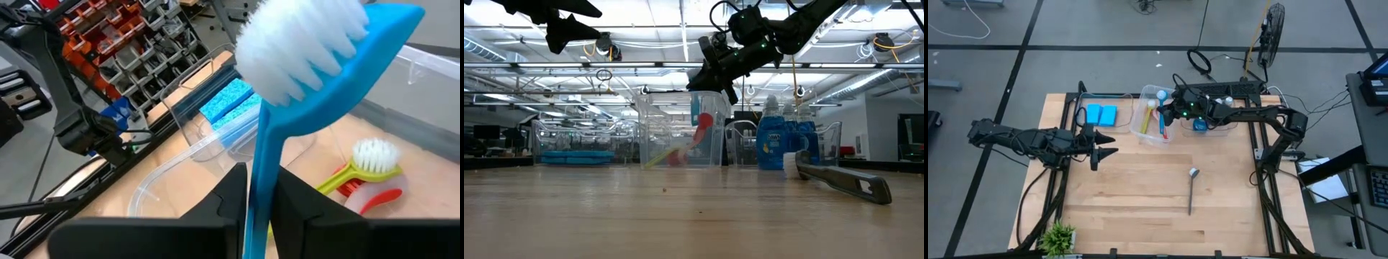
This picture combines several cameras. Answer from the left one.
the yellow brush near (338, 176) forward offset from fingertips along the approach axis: 10.9 cm.
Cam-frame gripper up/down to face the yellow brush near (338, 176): Down.
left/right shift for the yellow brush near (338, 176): Right by 9.8 cm.
